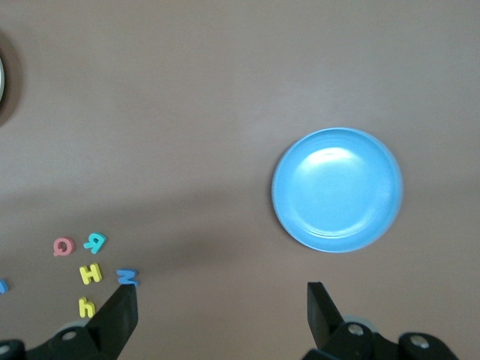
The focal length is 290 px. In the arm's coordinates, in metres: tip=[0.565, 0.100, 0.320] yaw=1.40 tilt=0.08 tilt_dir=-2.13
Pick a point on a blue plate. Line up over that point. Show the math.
Blue plate: at (337, 189)
Where the gripper would land: (247, 200)
Gap right in the image ≈ 0.147 m
Gap up in the image ≈ 0.017 m
Image right, in the arm's axes = (cos(yaw), sin(yaw)) = (cos(1.40), sin(1.40)) = (0.170, 0.985)
Image up, in the arm's axes = (-sin(yaw), cos(yaw)) = (-0.985, 0.170)
Move = gap right * image right + gap up * image up = 0.147 * (0.170, 0.985) + 0.017 * (-0.985, 0.170) = (0.008, 0.148) m
Target = tip + move = (0.565, 0.100) + (0.008, 0.148) = (0.573, 0.248) m
Distance to move = sqrt(0.008^2 + 0.148^2) = 0.148 m
Lined up before moving (within 0.02 m)? 0.148 >= 0.02, so no
